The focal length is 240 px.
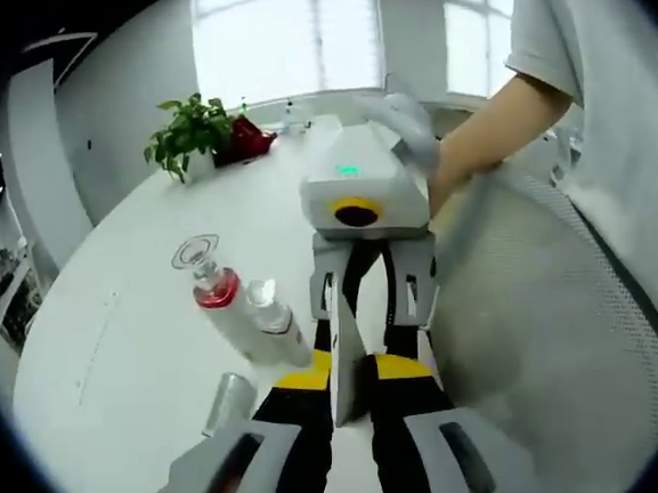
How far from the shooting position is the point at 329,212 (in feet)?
0.431

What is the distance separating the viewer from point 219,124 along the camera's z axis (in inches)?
29.33

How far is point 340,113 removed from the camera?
2.125 m

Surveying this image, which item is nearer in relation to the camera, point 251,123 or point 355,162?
point 355,162

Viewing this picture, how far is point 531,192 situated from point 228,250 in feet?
1.599

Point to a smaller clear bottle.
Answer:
[274, 328]

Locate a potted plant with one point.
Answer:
(191, 143)

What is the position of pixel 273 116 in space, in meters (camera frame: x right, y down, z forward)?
(-0.565, -1.258, 2.088)

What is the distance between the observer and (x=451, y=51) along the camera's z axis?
1629 mm

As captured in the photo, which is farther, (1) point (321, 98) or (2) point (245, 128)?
(1) point (321, 98)

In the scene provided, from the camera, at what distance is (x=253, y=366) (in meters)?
0.261

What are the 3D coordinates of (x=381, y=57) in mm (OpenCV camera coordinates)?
(462, -1804, 1755)

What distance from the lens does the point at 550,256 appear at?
154 mm

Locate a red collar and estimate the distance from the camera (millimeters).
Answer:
[217,301], 182 millimeters

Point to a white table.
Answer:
(124, 348)

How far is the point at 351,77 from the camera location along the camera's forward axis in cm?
192.0

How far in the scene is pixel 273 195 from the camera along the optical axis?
0.614 m

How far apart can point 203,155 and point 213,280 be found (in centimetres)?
82.0

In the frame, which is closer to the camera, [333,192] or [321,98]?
[333,192]

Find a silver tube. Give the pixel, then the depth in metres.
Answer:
(229, 399), 0.202 metres

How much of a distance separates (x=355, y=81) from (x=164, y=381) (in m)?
2.511

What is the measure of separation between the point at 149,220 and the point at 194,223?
0.245 m
